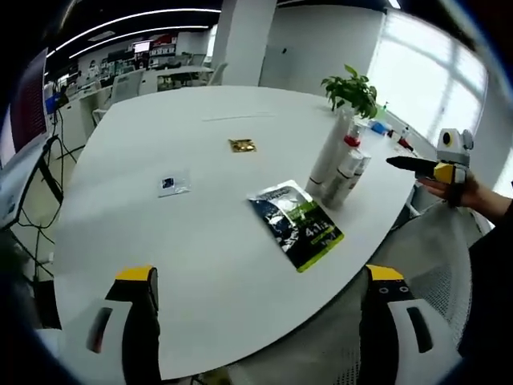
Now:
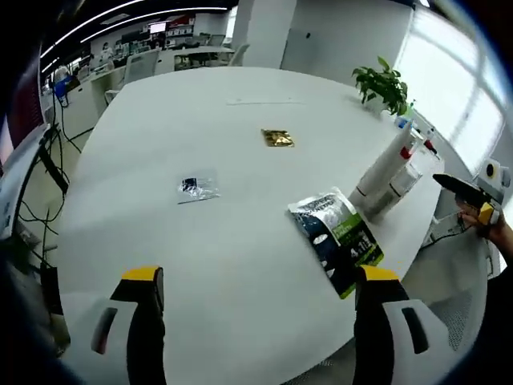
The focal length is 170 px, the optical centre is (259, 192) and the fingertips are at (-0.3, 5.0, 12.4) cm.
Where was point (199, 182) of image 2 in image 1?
[176, 181]
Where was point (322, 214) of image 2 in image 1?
[277, 201]
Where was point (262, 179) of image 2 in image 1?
[227, 177]
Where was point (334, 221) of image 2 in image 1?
[289, 206]
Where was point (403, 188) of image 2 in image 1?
[350, 171]
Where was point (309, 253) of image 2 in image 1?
[265, 231]
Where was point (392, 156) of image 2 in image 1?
[334, 144]
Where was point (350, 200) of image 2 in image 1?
[307, 191]
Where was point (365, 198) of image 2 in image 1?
[319, 187]
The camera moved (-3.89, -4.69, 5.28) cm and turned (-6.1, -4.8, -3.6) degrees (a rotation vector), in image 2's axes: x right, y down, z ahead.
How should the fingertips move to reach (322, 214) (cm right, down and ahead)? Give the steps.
Match in image 1: (277, 201)
Lens distortion: too large to triangulate
Depth ≈ 24.7 cm
Right of the camera ≈ 9.6 cm
Down from the camera ≈ 3.5 cm
Offset = (right, down, depth) − fingertips = (9.6, 3.5, 24.7) − (-0.3, 5.0, 12.4) = (9.9, -1.5, 12.3) cm
Between the fingers? no
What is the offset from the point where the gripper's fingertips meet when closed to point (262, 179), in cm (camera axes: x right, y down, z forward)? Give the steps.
Match in image 1: (227, 177)
Lens distortion: small
With the camera's turn undone = (227, 177) rotated by (6.1, 4.8, 3.6) degrees = (243, 157)
Shift in y = 157 − 179 = -22 px
Pixels from centre = 157 − 192 = -35 px
Depth = (focal length × move down − pixels from centre × move ahead) ÷ shift = (170 × (-4.69) − (-35) × 5.28) ÷ (-22) = (-797.3 − (-184.8)) ÷ (-22) = -612.5 ÷ (-22) = 27.8 cm
Right of the camera = (x − centre x) × depth ÷ focal length = (262 − 259) × 27.8 ÷ 170 = 0.5 cm
Down from the camera = (y − centre y) × depth ÷ focal length = (179 − 192) × 27.8 ÷ 170 = -2.1 cm
Offset = (right, down, depth) − fingertips = (0.5, -2.1, 27.8) − (-0.3, 5.0, 12.4) = (0.8, -7.1, 15.4) cm
Between the fingers? no
